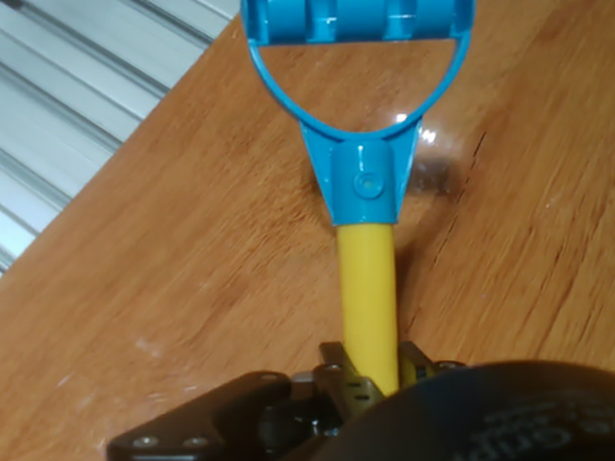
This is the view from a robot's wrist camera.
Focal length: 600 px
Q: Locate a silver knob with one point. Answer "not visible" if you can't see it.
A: not visible
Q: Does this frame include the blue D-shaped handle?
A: Yes
